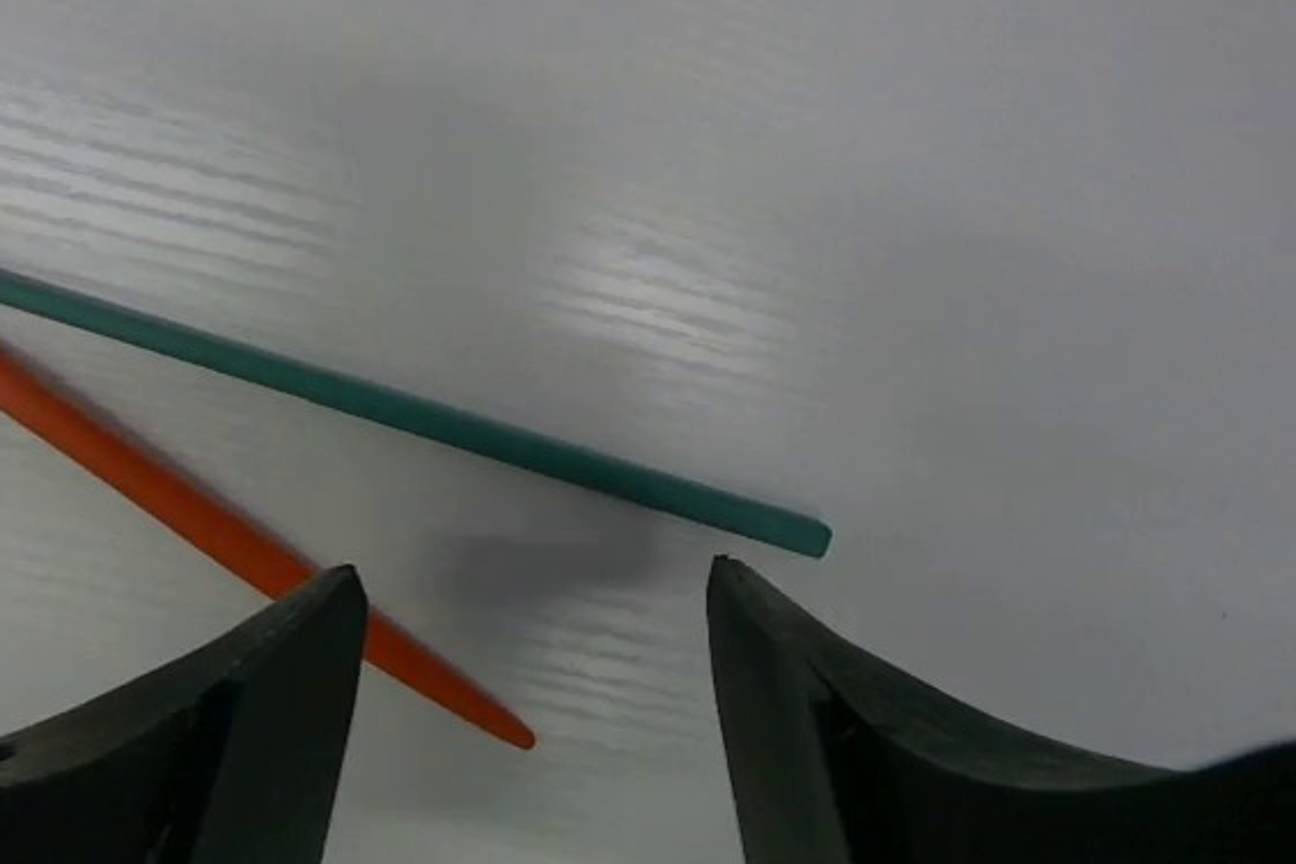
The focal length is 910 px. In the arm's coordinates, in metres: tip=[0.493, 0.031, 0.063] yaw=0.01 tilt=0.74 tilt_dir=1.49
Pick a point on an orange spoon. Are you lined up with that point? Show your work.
Orange spoon: pixel (104, 452)
Spot straight below the gripper: (526, 530)
Offset right in the picture: about -0.080 m
Offset up in the picture: about 0.019 m
Picture right, in the arm's axes = (cos(yaw), sin(yaw)) = (cos(0.01), sin(0.01)) = (1.000, 0.010)
Picture up, in the arm's axes = (-sin(yaw), cos(yaw)) = (-0.010, 1.000)
Move = offset right * picture right + offset up * picture up = -0.080 * (1.000, 0.010) + 0.019 * (-0.010, 1.000) = (-0.080, 0.018) m
Goal = tip + move = (0.493, 0.031) + (-0.080, 0.018) = (0.413, 0.049) m
Length of the move = sqrt((-0.080)^2 + 0.018^2) = 0.082 m
Lined up (within 0.02 m)? 0.082 >= 0.02, so no
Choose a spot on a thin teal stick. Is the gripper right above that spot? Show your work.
Thin teal stick: pixel (356, 402)
Spot straight below the gripper: (526, 530)
Offset right in the picture: about -0.033 m
Offset up in the picture: about 0.027 m
Picture right, in the arm's axes = (cos(yaw), sin(yaw)) = (cos(0.01), sin(0.01)) = (1.000, 0.010)
Picture up, in the arm's axes = (-sin(yaw), cos(yaw)) = (-0.010, 1.000)
Move = offset right * picture right + offset up * picture up = -0.033 * (1.000, 0.010) + 0.027 * (-0.010, 1.000) = (-0.033, 0.027) m
Goal = tip + move = (0.493, 0.031) + (-0.033, 0.027) = (0.460, 0.058) m
Length of the move = sqrt((-0.033)^2 + 0.027^2) = 0.043 m
Lined up (within 0.02 m)? 0.043 >= 0.02, so no
